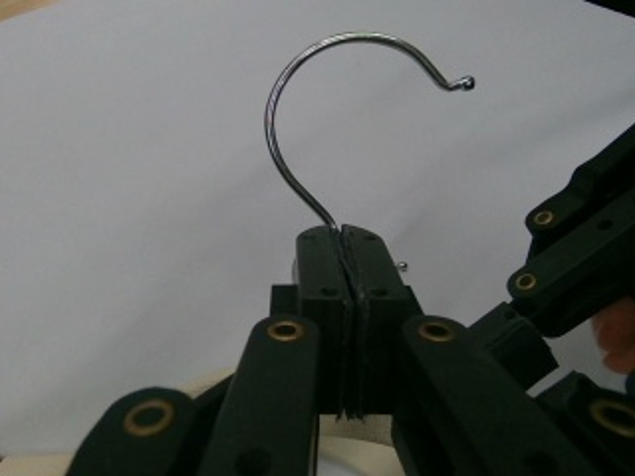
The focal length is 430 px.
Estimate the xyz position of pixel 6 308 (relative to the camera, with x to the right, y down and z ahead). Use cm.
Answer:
(-13.6, 3.1, 17.9)

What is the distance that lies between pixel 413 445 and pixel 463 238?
0.535ft

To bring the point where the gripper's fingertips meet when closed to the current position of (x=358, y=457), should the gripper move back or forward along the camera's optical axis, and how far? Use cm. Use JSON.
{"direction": "forward", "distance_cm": 4.1}

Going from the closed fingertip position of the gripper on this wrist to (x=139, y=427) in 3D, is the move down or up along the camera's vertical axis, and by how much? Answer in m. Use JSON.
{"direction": "down", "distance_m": 0.017}

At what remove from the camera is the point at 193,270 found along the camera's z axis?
0.197 meters

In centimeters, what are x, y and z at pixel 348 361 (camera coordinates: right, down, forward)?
(0.6, 2.3, 8.1)

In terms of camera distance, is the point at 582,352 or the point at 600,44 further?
the point at 600,44

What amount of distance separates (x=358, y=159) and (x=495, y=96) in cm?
11.2

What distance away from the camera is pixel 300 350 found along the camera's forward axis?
2.56 inches

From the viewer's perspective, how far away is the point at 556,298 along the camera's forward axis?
11.8cm

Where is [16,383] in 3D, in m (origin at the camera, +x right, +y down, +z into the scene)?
(-0.118, 0.057, 0.161)

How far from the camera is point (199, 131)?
252 millimetres

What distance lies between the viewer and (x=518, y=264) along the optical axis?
0.693 feet

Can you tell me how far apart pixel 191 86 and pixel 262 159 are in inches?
3.28

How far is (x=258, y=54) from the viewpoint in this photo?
0.302m

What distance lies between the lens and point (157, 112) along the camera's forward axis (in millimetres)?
259

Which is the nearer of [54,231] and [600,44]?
[54,231]

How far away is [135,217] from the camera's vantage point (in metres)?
0.212

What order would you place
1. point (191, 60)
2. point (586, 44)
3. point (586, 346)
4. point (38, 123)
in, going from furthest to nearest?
1. point (586, 44)
2. point (191, 60)
3. point (38, 123)
4. point (586, 346)

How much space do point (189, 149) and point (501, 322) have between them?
190 millimetres

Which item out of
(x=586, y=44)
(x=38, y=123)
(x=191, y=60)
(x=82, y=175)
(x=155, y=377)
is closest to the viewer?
(x=155, y=377)

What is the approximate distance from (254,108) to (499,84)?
6.46 inches

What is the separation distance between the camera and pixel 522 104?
0.283 metres

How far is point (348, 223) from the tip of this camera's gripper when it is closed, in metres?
0.108

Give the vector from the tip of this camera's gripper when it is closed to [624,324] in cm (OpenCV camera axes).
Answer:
(9.0, 1.9, 2.1)
